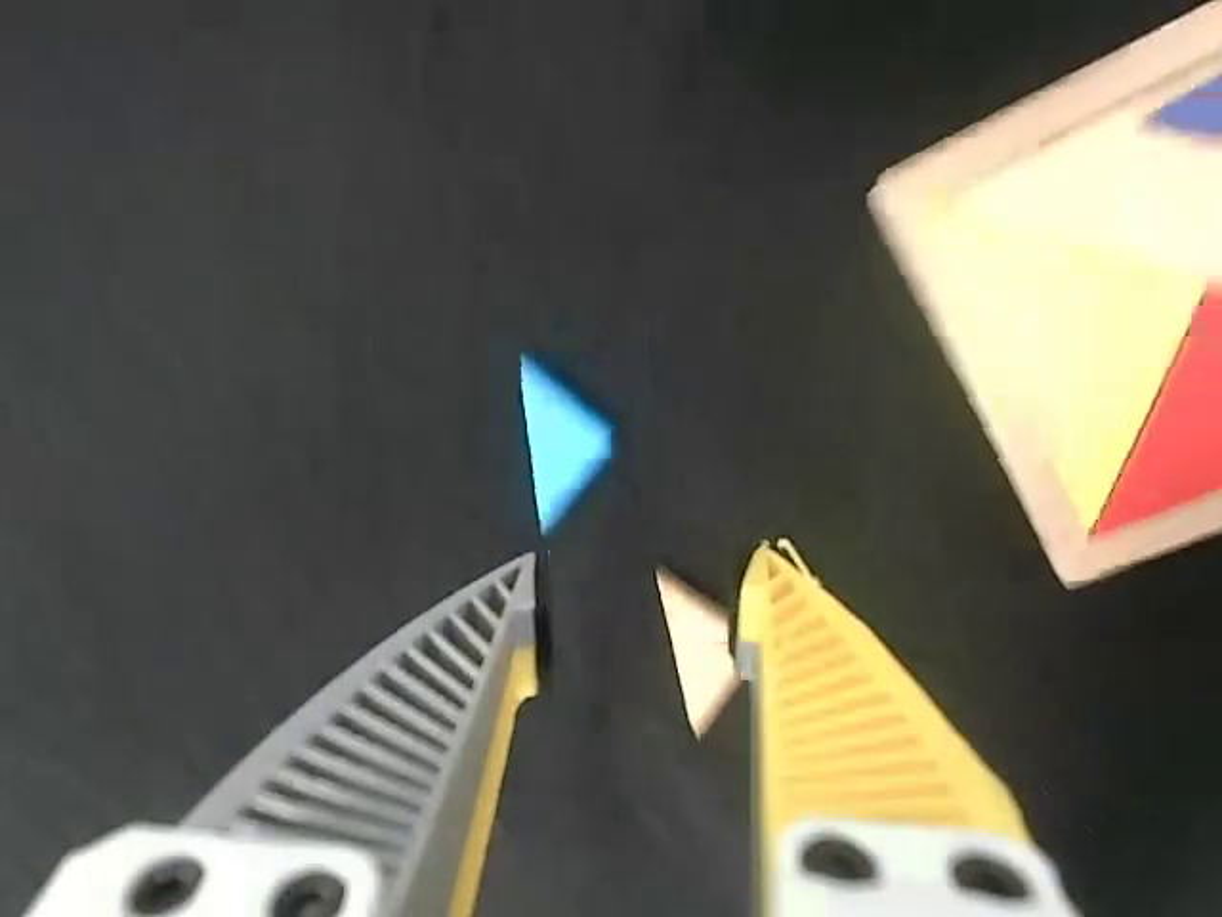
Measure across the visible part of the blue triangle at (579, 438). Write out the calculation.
Real size ≈ 2.4 cm
Endpoints: (529, 445), (612, 434)
Size in pixels = √((612 − 529)² + (445 − 434)²) = 84 px
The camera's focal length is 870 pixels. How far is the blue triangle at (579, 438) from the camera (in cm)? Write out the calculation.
Distance from the camera = focal length × real size ÷ size in pixels = 870 × 2.4 ÷ 84 = 24.9 cm
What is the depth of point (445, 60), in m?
0.23
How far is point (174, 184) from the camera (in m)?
0.25
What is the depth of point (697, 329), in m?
0.24
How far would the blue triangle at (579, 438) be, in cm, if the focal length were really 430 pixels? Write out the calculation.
Distance from the camera = focal length × real size ÷ size in pixels = 430 × 2.4 ÷ 84 = 12.3 cm
